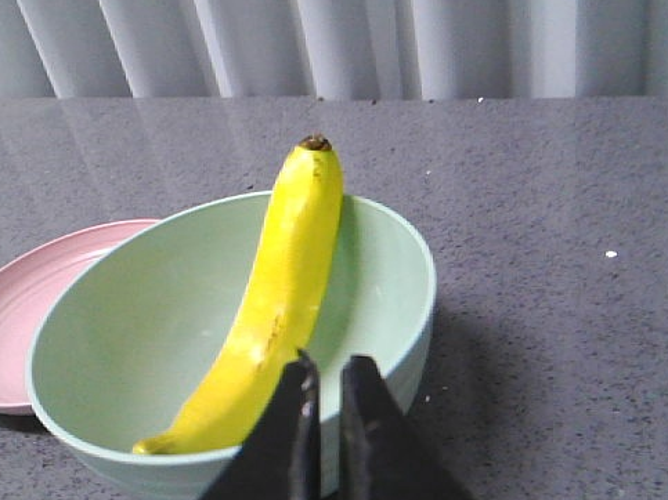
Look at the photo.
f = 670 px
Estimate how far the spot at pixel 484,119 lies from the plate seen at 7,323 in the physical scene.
About 0.453 m
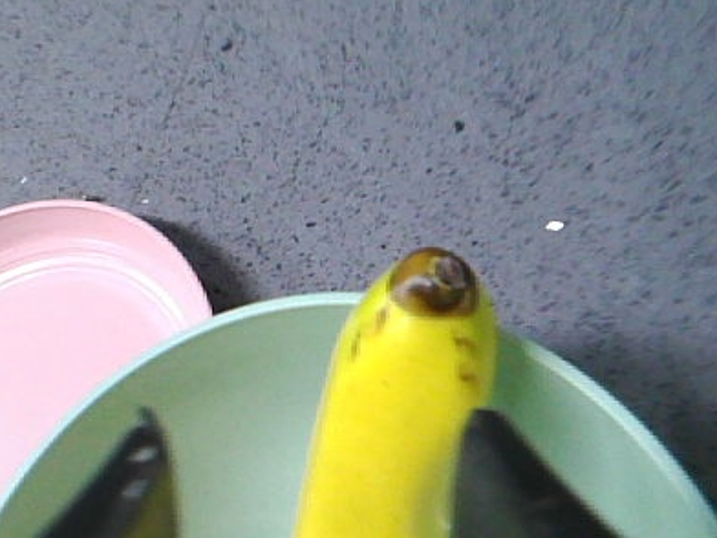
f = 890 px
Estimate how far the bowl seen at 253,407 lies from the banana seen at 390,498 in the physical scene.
About 0.062 m
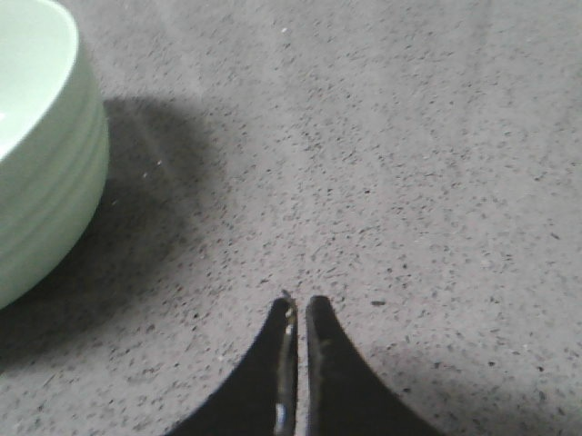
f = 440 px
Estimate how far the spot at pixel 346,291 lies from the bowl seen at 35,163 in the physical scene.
About 0.136 m
